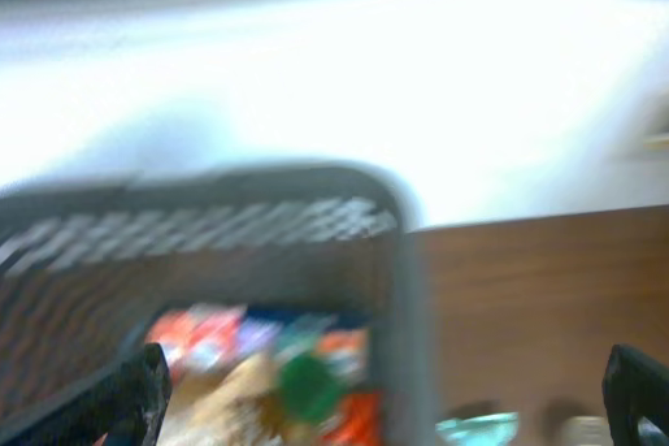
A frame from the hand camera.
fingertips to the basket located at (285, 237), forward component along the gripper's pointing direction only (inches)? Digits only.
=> 14
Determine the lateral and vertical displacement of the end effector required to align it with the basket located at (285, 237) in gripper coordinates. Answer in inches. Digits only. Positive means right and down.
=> -5, 6
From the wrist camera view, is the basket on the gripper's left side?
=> Yes.
